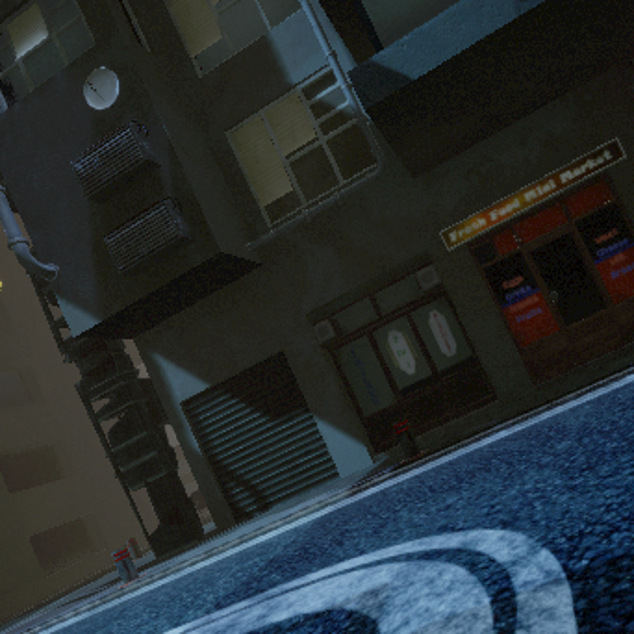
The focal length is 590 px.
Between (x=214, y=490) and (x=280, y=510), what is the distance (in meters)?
2.06

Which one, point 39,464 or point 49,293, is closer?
point 49,293

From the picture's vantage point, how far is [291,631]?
291 cm

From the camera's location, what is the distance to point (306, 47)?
10732mm

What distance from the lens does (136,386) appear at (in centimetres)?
1203

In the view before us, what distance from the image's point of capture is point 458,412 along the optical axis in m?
9.86

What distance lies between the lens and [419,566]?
9.33 ft

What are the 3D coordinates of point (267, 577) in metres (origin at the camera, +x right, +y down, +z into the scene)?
(-0.37, 2.04, 4.51)

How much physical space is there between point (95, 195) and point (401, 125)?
4.95 m

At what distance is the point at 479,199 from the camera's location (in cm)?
957

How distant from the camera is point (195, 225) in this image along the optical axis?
9.61 meters

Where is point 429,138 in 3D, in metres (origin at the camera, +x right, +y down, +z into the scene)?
(1.64, -2.53, 8.65)

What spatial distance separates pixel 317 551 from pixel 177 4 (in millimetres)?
10633

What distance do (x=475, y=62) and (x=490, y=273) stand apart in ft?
11.5

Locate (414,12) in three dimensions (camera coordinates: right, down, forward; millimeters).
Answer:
(1200, -3594, 7374)

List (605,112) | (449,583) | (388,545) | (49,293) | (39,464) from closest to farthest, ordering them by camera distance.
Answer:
(449,583), (388,545), (605,112), (49,293), (39,464)

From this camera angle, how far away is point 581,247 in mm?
9133

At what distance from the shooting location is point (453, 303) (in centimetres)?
964

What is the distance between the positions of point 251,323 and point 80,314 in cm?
275

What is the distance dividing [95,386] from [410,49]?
850cm

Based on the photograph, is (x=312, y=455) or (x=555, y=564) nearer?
(x=555, y=564)

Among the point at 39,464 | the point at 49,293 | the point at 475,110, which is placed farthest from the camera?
the point at 39,464

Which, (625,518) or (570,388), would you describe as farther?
(570,388)
